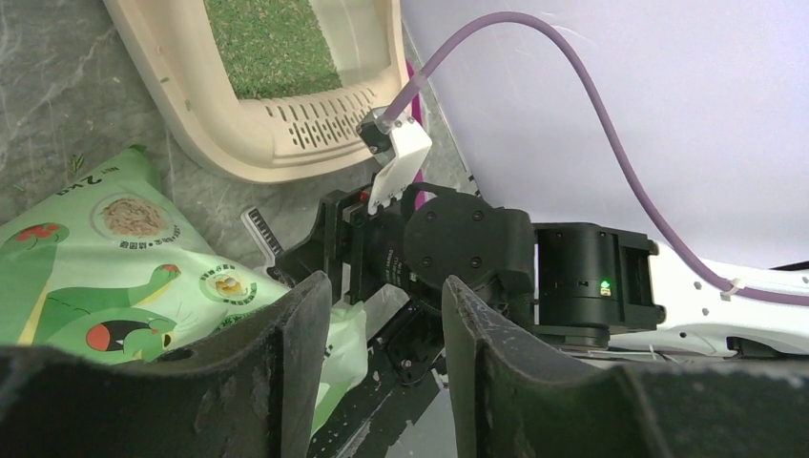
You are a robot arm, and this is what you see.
With 12 o'clock as straight ahead, which is closer to the direction of the litter box at (262,140) for a viewer in front of the camera looking back at it: 3 o'clock or 9 o'clock? -> 3 o'clock
If the photo were rotated 180 degrees, which side would the litter box at (262,140) end up on, left or right? -> Right
